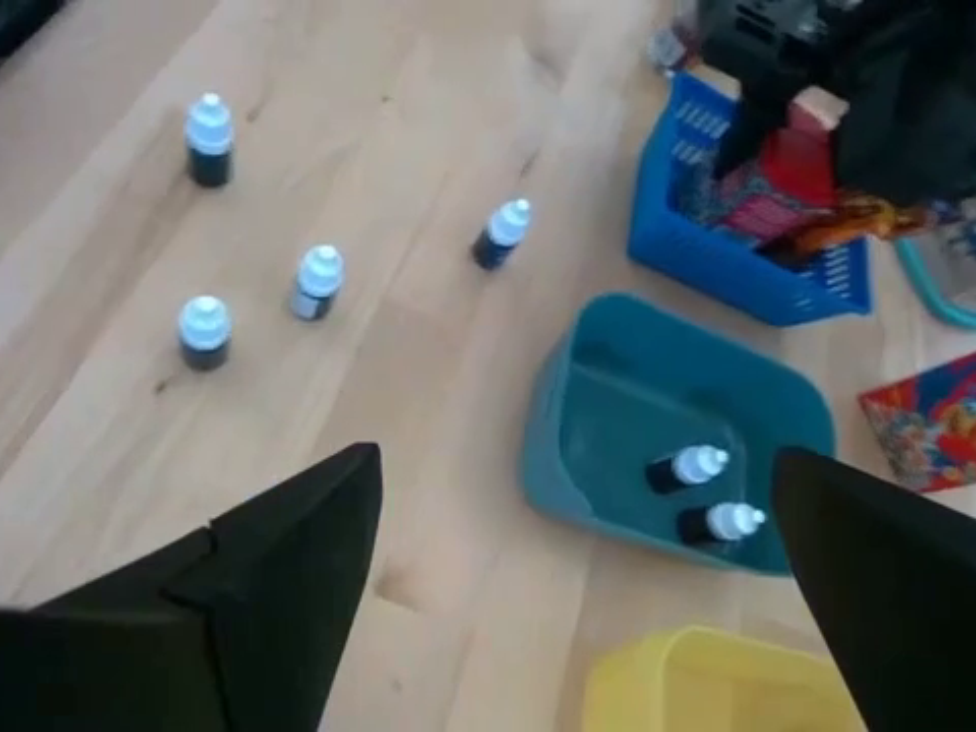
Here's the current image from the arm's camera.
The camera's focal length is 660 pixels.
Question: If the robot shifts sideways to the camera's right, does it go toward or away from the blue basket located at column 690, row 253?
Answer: toward

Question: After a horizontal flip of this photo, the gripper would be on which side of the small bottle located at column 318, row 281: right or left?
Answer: left

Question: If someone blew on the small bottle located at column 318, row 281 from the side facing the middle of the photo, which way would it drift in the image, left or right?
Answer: left

